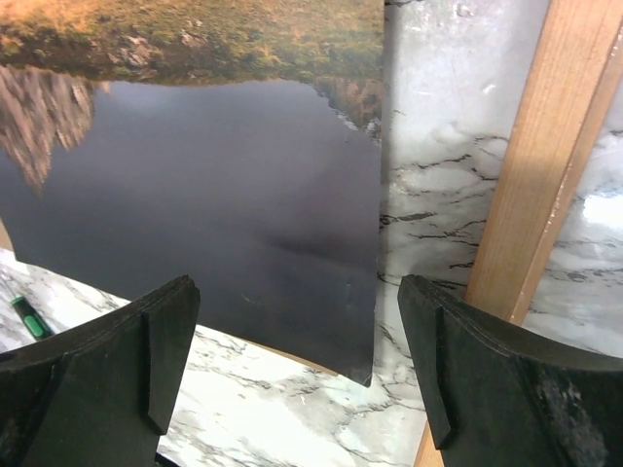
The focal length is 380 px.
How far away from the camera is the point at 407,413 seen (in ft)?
0.606

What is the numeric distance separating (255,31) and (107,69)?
0.085m

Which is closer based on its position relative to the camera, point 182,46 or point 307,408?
point 182,46

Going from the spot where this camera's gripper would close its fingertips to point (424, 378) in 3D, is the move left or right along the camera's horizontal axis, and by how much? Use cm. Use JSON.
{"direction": "right", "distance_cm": 4.2}

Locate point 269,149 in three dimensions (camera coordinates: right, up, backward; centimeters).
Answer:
(-1.8, 3.4, -15.0)

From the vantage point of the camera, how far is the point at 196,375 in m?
0.264

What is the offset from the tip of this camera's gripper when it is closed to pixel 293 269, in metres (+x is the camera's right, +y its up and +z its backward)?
(-0.003, 0.005, -0.023)

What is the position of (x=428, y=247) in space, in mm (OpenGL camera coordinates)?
(42, -4, -141)

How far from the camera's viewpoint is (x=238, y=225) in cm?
17.6

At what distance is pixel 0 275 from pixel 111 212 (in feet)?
0.747

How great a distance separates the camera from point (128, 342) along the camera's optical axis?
0.094 m

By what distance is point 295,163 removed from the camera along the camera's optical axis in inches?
5.82

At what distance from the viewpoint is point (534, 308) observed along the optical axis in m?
0.133

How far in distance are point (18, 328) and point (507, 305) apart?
466 mm

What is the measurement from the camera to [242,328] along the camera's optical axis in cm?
20.8

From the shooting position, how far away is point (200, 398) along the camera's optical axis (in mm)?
276

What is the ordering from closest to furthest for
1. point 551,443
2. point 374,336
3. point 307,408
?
point 551,443, point 374,336, point 307,408

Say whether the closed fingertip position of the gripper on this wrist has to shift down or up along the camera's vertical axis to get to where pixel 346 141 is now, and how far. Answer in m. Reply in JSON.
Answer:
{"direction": "up", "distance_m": 0.053}

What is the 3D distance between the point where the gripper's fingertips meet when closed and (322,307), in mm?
30

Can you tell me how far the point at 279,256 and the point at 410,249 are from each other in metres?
0.059

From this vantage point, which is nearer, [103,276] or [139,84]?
[139,84]

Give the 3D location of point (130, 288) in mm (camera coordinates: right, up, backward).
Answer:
(-119, -34, -246)

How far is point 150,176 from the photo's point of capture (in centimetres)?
19.0

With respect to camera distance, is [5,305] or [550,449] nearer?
[550,449]

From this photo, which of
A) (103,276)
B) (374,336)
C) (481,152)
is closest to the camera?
(481,152)

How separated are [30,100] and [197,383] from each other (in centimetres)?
20.4

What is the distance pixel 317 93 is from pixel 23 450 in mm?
120
